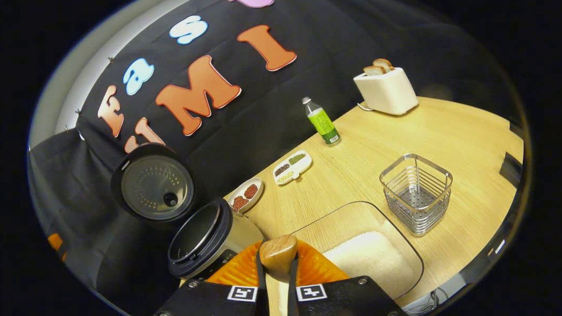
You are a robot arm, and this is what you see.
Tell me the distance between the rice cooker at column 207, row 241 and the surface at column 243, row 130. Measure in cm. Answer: 61.5
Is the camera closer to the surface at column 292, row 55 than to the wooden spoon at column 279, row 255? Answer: No.
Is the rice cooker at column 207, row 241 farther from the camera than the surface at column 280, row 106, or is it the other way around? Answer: surface at column 280, row 106
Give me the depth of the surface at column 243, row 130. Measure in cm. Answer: 76.6
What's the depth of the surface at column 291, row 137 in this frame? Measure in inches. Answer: 31.6
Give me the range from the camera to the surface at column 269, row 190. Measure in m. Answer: 0.617
